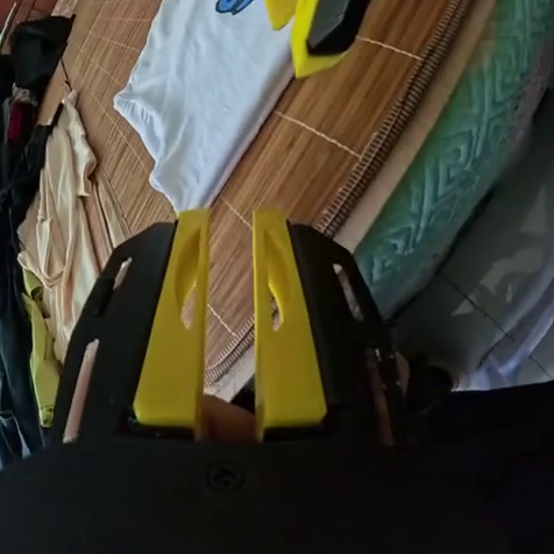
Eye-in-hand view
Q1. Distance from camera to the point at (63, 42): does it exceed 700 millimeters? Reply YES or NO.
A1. YES

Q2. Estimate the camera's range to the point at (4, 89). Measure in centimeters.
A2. 159.2

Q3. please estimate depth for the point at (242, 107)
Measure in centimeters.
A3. 33.3

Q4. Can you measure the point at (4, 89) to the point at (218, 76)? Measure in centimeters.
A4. 248.3

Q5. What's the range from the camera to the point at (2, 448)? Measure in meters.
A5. 0.773

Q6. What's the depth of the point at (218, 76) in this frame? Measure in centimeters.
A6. 41.3

